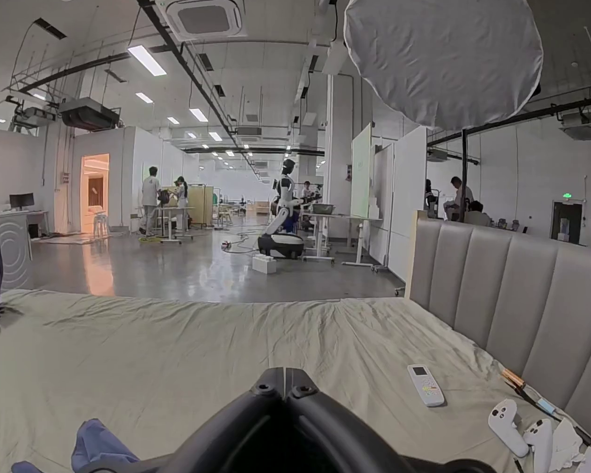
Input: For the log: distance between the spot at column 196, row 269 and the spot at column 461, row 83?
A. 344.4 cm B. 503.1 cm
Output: A
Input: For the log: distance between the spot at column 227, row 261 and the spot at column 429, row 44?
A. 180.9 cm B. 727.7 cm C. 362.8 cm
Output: C
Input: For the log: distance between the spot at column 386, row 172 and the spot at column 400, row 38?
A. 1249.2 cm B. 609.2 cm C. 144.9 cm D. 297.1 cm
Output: D
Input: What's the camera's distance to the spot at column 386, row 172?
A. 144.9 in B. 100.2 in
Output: A
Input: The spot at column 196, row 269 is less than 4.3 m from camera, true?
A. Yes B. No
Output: A
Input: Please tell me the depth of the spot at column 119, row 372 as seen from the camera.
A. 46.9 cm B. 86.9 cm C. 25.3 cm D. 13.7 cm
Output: A
